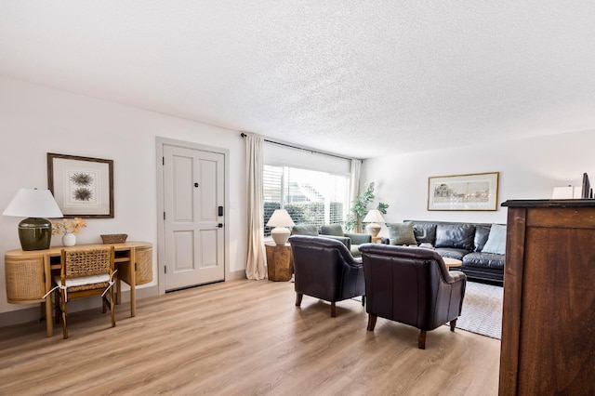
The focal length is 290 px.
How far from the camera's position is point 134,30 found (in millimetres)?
2113

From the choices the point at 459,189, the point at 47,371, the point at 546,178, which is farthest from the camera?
the point at 459,189

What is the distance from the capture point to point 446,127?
4.60 meters

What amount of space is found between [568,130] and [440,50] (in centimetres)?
399

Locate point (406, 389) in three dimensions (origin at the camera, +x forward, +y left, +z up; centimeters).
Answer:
(204, -76, -134)

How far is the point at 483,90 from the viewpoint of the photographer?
123 inches

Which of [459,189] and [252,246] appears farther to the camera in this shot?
[459,189]

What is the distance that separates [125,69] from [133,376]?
2.62 meters

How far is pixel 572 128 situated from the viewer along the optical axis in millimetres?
4594

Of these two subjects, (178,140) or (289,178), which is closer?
(178,140)

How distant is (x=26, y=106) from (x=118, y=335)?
2568mm

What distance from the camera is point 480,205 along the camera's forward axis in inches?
223

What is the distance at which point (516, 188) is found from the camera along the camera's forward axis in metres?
5.30

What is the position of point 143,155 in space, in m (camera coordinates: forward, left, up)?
(3.90, 2.06, 0.57)

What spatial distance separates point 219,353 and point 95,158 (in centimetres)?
273

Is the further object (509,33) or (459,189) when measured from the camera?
(459,189)

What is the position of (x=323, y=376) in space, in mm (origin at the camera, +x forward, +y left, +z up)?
(2186, -199, -1335)

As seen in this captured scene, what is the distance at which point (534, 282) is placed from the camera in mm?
1032

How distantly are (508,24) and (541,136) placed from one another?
13.5 ft

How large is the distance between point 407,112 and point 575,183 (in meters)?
3.28

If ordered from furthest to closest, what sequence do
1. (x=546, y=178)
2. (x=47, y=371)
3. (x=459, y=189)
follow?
(x=459, y=189), (x=546, y=178), (x=47, y=371)

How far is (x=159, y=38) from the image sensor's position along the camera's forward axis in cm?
221

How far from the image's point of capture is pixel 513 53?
2363mm
